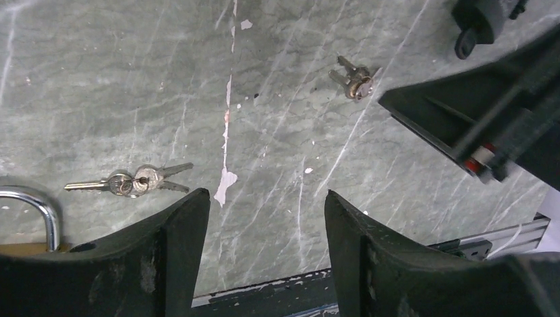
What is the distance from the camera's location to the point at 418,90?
0.721ft

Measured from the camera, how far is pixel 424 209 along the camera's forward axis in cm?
39.2

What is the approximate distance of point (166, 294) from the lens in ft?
0.298

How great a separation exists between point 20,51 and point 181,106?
0.095 metres

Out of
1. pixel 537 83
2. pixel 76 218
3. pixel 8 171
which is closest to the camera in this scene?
pixel 537 83

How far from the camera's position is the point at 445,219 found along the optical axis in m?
0.423

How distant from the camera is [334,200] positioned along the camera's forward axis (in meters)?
0.127

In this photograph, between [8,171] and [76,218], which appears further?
[76,218]

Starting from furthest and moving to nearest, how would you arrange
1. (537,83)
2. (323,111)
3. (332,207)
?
(323,111)
(537,83)
(332,207)

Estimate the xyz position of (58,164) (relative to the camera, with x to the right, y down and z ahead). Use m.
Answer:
(-0.153, 0.004, 0.199)

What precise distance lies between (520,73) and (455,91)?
0.118 ft

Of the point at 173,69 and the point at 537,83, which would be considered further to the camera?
the point at 173,69

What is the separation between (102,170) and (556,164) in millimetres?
296

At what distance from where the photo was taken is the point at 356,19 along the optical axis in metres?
0.248

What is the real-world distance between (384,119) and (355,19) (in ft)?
0.344

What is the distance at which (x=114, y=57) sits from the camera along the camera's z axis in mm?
189

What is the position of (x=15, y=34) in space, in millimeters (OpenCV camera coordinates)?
(-152, -71, 166)

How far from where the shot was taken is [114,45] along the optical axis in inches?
7.35

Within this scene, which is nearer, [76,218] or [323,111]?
[76,218]

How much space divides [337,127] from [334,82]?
4.3 centimetres

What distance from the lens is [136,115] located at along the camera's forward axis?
8.17 inches

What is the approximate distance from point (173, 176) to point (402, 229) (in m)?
0.303

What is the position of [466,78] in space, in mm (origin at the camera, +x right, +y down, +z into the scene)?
(128, -54, 199)
